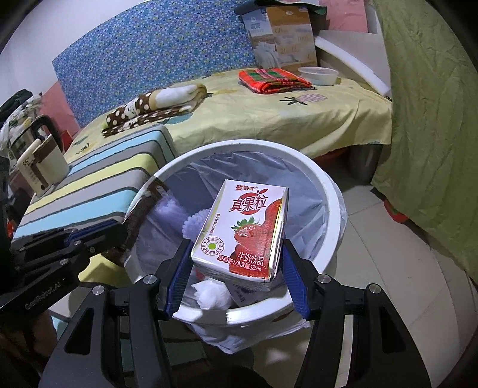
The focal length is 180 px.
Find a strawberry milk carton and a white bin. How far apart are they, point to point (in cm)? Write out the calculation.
Strawberry milk carton: at (238, 244), depth ≈ 10.4 cm
White bin: at (208, 322), depth ≈ 10.4 cm
Gap across the image ≈ 6.3 cm
Depth gap = 10.4 - 10.4 = 0.0 cm
Straight-line distance = sqrt(gap across the image^2 + depth gap^2) = sqrt(6.3^2 + 0.0^2) = 6.3 cm
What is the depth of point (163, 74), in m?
1.081
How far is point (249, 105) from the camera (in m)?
0.581
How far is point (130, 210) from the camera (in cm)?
19.9
